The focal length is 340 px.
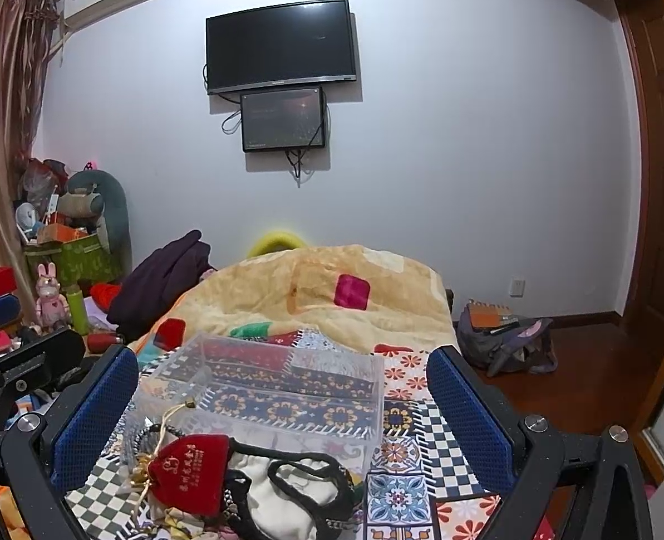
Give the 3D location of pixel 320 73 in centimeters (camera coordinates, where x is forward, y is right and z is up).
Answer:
(137.7, -2.7, 88.3)

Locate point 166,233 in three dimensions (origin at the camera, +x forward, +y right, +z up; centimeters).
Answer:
(173.7, -91.0, 19.7)

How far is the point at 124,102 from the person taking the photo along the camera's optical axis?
151.8cm

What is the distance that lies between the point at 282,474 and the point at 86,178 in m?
2.004

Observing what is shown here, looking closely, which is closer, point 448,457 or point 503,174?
point 448,457

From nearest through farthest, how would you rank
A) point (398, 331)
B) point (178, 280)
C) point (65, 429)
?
1. point (65, 429)
2. point (398, 331)
3. point (178, 280)

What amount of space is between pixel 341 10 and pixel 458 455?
1689 millimetres

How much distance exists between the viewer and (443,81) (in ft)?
4.638

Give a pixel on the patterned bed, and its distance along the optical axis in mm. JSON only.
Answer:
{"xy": [407, 497], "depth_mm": 291}

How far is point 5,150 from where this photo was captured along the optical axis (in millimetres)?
1244

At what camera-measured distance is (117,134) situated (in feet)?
5.176

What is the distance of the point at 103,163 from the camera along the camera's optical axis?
1630mm

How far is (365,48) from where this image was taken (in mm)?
1394

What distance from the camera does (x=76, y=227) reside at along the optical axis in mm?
1538

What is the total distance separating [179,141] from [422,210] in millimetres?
1288

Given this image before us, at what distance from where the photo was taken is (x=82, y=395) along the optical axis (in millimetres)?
71

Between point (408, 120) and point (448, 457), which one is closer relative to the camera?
point (448, 457)

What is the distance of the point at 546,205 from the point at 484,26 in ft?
3.168
